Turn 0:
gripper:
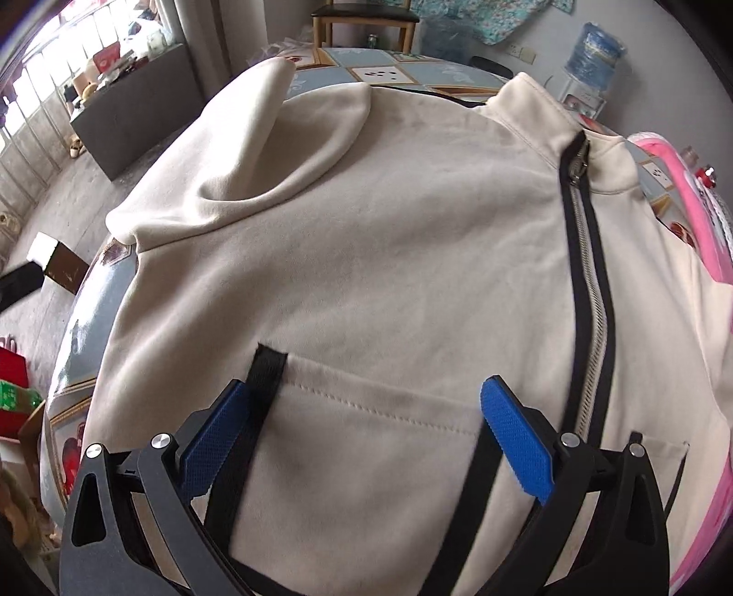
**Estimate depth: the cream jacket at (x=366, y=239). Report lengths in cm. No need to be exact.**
13 centimetres.

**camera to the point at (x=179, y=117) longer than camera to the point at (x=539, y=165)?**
Yes.

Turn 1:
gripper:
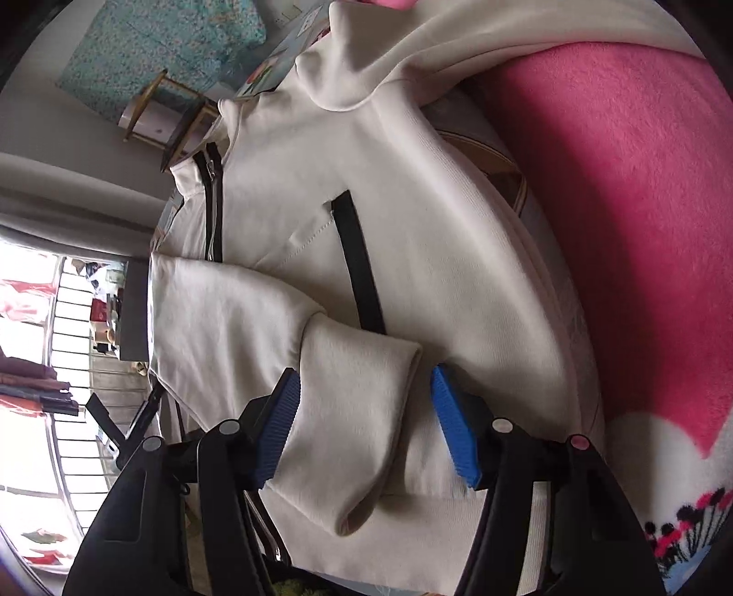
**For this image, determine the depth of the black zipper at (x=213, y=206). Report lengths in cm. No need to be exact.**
30 centimetres.

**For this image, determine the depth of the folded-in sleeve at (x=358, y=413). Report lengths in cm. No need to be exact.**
14 centimetres.

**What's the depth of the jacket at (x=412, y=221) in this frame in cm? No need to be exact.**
14 centimetres.

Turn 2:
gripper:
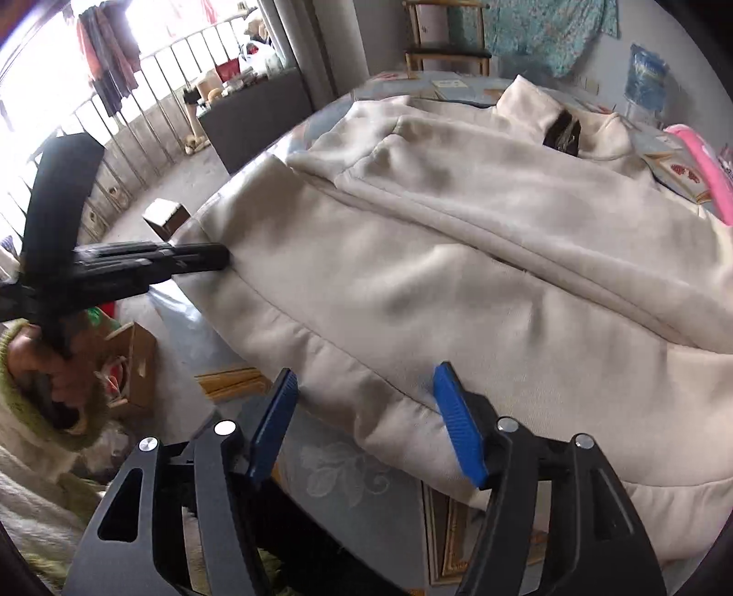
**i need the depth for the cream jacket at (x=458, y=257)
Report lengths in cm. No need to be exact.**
15 centimetres.

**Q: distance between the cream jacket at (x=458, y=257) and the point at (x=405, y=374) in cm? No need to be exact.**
7 centimetres.

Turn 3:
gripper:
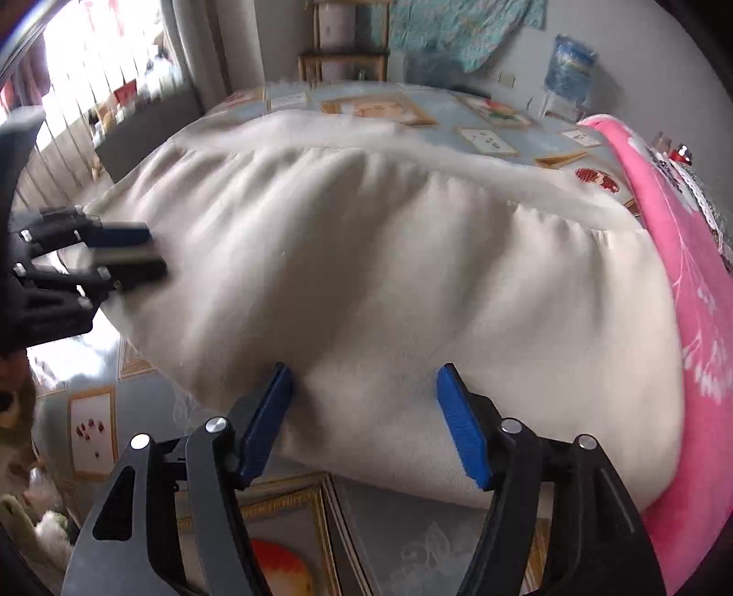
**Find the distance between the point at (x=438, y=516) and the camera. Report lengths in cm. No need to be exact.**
10 centimetres.

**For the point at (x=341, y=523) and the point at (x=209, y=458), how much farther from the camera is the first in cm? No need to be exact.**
5 centimetres.

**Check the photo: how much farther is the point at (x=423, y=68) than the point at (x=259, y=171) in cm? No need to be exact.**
98 centimetres.

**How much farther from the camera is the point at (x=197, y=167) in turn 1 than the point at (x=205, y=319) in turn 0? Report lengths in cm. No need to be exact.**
21 centimetres.

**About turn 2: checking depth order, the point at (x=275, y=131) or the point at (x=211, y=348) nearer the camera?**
The point at (x=211, y=348).

